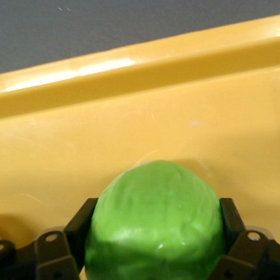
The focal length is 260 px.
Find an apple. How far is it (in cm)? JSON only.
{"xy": [156, 223], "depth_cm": 11.5}
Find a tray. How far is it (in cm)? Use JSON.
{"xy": [157, 79], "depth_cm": 17.2}
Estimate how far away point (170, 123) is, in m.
0.181
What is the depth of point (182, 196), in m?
0.125
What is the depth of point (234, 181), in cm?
17.7
